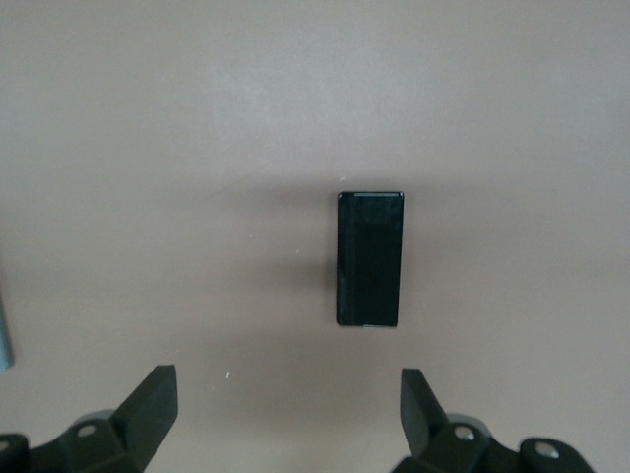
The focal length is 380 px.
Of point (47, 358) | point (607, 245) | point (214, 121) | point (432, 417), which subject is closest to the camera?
point (432, 417)

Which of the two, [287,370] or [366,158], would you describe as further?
[287,370]

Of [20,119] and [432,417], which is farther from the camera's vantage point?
[20,119]

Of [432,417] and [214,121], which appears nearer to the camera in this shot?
[432,417]

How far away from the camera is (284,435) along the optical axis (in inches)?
19.38

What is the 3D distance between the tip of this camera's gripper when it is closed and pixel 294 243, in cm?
27.3

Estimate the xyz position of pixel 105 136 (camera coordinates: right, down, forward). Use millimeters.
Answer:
(-227, -109, 405)

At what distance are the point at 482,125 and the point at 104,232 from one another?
0.43 metres

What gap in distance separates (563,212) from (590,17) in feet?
0.64

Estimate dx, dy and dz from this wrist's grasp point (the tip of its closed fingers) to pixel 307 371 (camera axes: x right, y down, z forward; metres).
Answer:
(-0.001, 0.104, 0.305)

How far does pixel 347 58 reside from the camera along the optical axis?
15.08 inches

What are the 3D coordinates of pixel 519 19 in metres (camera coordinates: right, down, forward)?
(0.199, -0.216, 0.372)

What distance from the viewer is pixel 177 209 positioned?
0.42m

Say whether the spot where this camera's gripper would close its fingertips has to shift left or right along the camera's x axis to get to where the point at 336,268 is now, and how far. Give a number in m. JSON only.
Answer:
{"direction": "right", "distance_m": 0.032}

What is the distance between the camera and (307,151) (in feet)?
1.33

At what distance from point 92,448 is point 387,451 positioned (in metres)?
0.48

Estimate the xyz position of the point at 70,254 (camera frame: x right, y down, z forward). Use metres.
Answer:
(-0.285, 0.019, 0.436)

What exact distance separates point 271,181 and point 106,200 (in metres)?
0.18

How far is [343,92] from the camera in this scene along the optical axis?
391 mm

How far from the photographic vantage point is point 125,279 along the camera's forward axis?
1.454 ft

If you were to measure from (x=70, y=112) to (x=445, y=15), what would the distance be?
0.40 m

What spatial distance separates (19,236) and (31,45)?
206 mm

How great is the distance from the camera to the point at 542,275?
0.43 meters

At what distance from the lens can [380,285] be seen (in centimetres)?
43.2

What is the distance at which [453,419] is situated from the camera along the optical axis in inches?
18.71

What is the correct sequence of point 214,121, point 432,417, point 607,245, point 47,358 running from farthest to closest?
point 47,358, point 607,245, point 214,121, point 432,417

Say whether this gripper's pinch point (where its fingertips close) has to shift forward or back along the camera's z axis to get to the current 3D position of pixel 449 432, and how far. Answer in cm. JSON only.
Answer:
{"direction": "back", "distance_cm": 5.9}
